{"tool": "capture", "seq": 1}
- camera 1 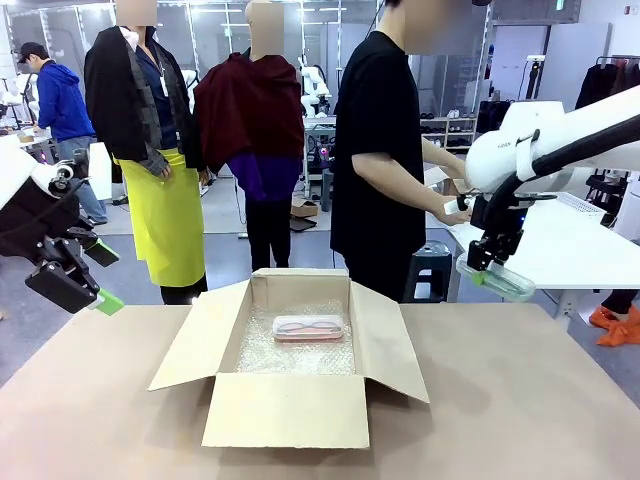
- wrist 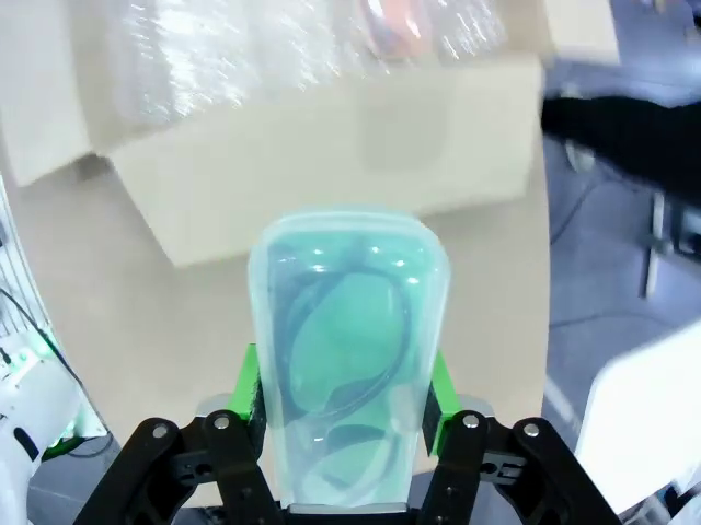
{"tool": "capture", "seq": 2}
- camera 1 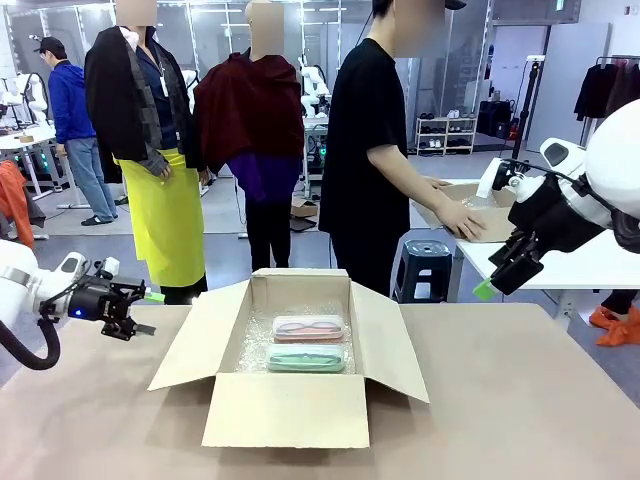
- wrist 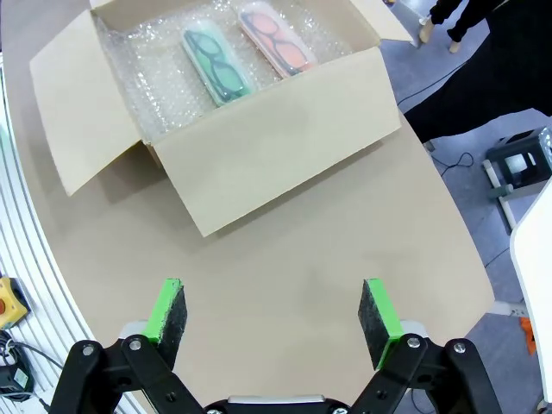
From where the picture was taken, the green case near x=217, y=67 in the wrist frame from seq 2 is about 423 millimetres away.
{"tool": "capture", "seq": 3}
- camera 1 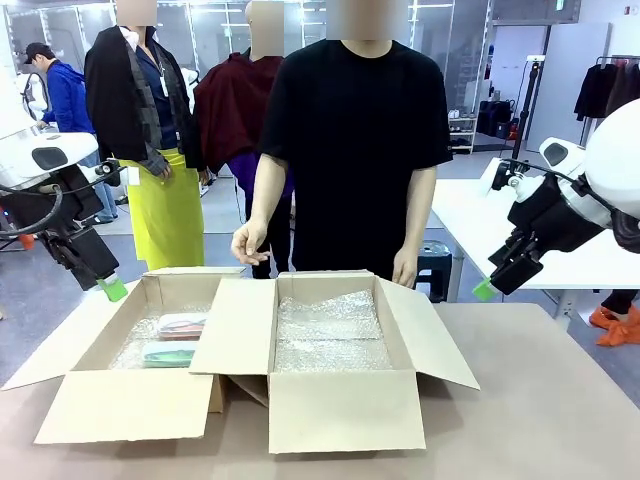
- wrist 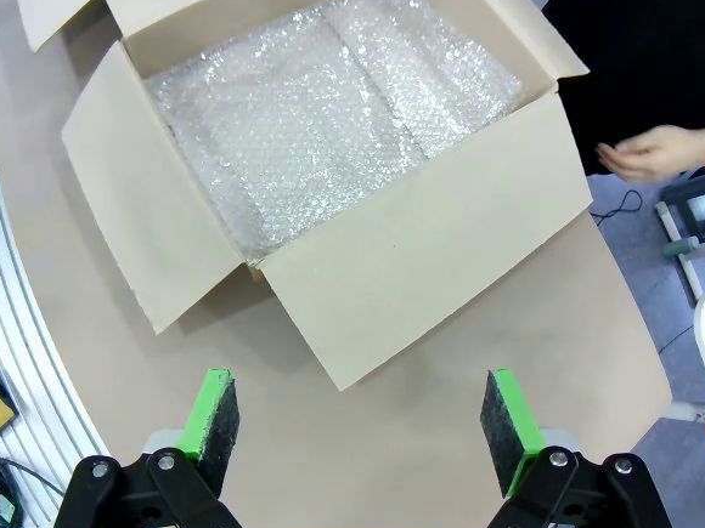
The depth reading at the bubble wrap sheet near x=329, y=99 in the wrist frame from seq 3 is 452 millimetres.
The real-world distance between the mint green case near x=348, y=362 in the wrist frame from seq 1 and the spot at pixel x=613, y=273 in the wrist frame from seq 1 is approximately 1712 millimetres.
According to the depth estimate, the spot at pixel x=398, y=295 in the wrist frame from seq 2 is 445 millimetres from the camera.
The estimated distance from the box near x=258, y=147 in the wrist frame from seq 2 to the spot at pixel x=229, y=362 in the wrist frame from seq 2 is 285 millimetres.
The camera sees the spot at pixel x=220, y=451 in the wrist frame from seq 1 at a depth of 89 millimetres.
